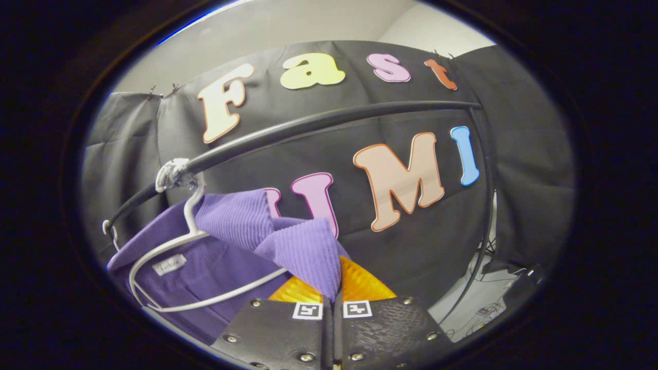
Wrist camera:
Determine whether the spot at pixel (288, 136) is positioned farther from the camera than the spot at pixel (342, 288).
1. Yes
2. No
Answer:
1. Yes
What's the camera's distance to the rail at pixel (328, 122)?
1. 16 cm
2. 31 cm
Answer:
1. 16 cm
Please tell me whether the spot at pixel (373, 163) or the spot at pixel (365, 117) is farther from the camera.
1. the spot at pixel (365, 117)
2. the spot at pixel (373, 163)
Answer:
2. the spot at pixel (373, 163)
distance from the rail at pixel (328, 122) to the spot at pixel (288, 136)?
1. 4 cm
2. 9 cm
Answer:
1. 4 cm
How much further from the camera does the spot at pixel (433, 282) appear to be than the spot at pixel (392, 123)?
1. 4 cm
2. 8 cm
Answer:
2. 8 cm
